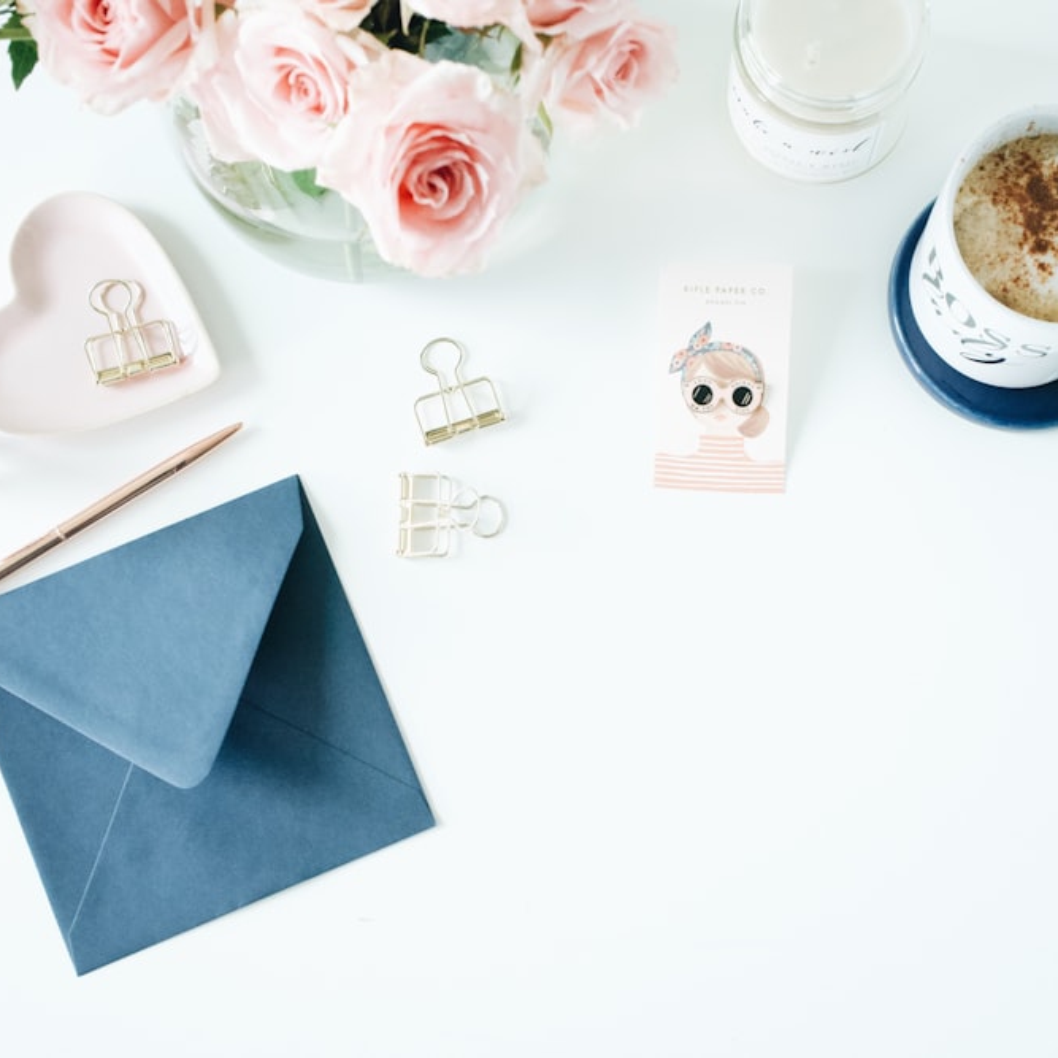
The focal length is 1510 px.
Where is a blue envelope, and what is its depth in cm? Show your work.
Position in the image: (189, 725)
Edges: (51, 906), (327, 554)
Size in pixels = sqrt((327 - 51)^2 + (906 - 554)^2) = 447 px
True size ≈ 15.8 cm
Depth = focal length * true size / size in pixels = 1510 * 15.8 / 447 = 53.4 cm
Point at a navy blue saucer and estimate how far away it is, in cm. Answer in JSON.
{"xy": [1000, 397], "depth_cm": 51.7}
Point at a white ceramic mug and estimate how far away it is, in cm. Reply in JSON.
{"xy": [1046, 341], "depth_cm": 46.2}
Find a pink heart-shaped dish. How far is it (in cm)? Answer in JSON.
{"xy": [62, 322], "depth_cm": 53.5}
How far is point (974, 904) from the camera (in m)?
0.529
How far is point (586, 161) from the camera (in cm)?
53.8
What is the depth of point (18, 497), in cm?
54.1
